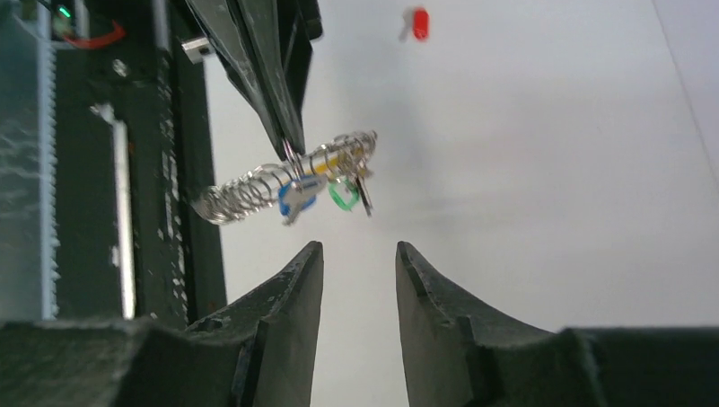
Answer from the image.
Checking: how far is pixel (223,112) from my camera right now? 0.451 m
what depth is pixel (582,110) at 0.549 m
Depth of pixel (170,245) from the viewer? 0.406 m
